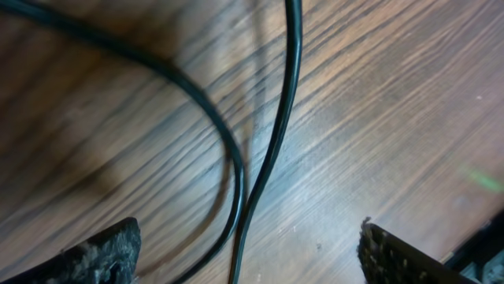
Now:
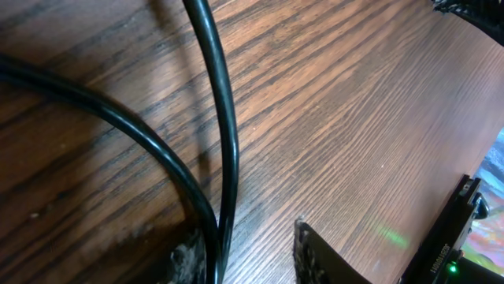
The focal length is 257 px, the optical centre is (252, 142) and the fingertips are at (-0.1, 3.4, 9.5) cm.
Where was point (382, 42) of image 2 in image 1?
out of view
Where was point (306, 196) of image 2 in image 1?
[390, 118]
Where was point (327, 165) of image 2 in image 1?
[413, 91]
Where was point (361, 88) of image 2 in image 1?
[462, 12]
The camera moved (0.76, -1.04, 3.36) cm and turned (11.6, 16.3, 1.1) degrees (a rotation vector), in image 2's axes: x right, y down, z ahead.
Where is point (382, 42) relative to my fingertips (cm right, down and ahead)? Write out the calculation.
Match in image 1: out of view, so can't triangulate
Depth ≈ 13.8 cm
Right of the camera = (x − centre x) × depth / focal length = (382 − 252) × 13.8 / 257 = 7.0 cm
Down from the camera = (y − centre y) × depth / focal length = (42 − 142) × 13.8 / 257 = -5.4 cm
Offset = (right, down, depth) − fingertips = (7.0, -5.4, 13.8) − (-0.1, 3.4, 9.5) = (7.1, -8.8, 4.3) cm
Between the fingers? no
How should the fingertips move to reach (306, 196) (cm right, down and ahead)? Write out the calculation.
Match in image 1: (390, 118)
Lens distortion: small
With the camera's turn undone = (390, 118) rotated by (-11.6, -16.3, -1.1) degrees = (306, 169)
Shift in y = 169 − 196 = -27 px
Pixels from centre = 169 − 142 = 27 px
Depth = (focal length × move down − pixels from centre × move ahead) / shift = (257 × (-1.04) − 27 × 3.36) / (-27) = (-267.28 − 90.72) / (-27) = -358 / (-27) = 13.3 cm
Right of the camera = (x − centre x) × depth / focal length = (306 − 252) × 13.3 / 257 = 2.8 cm
Down from the camera = (y − centre y) × depth / focal length = (196 − 142) × 13.3 / 257 = 2.8 cm
Offset = (right, down, depth) − fingertips = (2.8, 2.8, 13.3) − (-0.1, 3.4, 9.5) = (2.9, -0.6, 3.8) cm
Between the fingers? no
